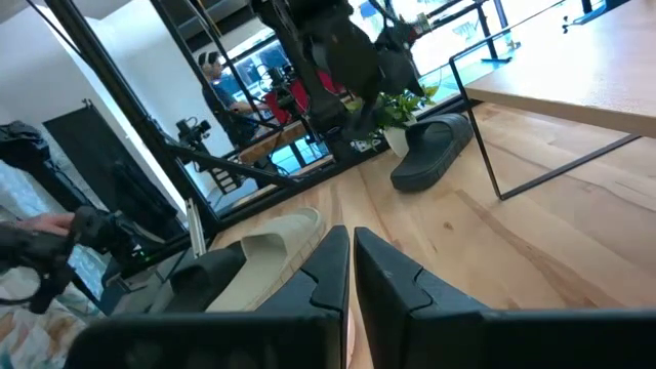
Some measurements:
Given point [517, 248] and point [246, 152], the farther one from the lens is point [246, 152].
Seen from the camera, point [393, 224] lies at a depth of 0.467 metres.
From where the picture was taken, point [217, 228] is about 0.797 metres away.
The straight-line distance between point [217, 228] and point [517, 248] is 0.654 metres.
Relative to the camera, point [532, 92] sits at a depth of 0.252 metres.
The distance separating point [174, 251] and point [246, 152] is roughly 0.920 metres.
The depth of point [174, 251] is 0.834 metres.
